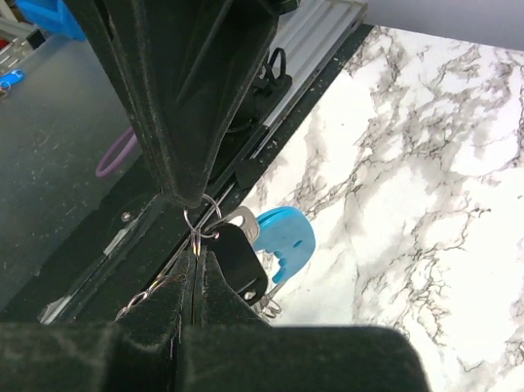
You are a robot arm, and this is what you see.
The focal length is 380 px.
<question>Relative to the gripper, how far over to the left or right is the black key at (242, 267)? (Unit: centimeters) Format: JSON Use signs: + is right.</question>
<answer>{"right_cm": 1.8}</answer>
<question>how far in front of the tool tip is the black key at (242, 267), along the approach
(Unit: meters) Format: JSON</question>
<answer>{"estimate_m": 0.006}</answer>
